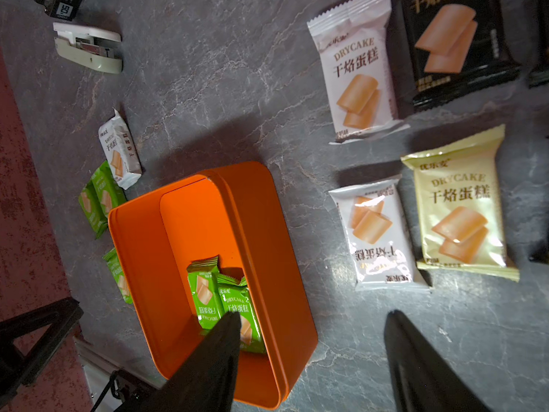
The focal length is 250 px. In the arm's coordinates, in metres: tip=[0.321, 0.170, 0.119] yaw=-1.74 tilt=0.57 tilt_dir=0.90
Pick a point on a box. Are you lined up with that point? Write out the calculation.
Box: pixel (266, 238)
Where the gripper would land: (377, 238)
Error right in the image: about -0.084 m
Error up in the image: about -0.010 m
Image right, in the arm's axes = (cos(yaw), sin(yaw)) = (cos(-1.74), sin(-1.74)) = (-0.168, -0.986)
Image up, in the arm's axes = (-sin(yaw), cos(yaw)) = (0.986, -0.168)
Move = error right * image right + error up * image up = -0.084 * (-0.168, -0.986) + (-0.010) * (0.986, -0.168) = (0.004, 0.085) m
Goal = tip + move = (0.321, 0.170) + (0.004, 0.085) = (0.325, 0.255) m
Distance to move = sqrt(0.004^2 + 0.085^2) = 0.085 m
Lined up (within 0.02 m)? 0.085 >= 0.02, so no
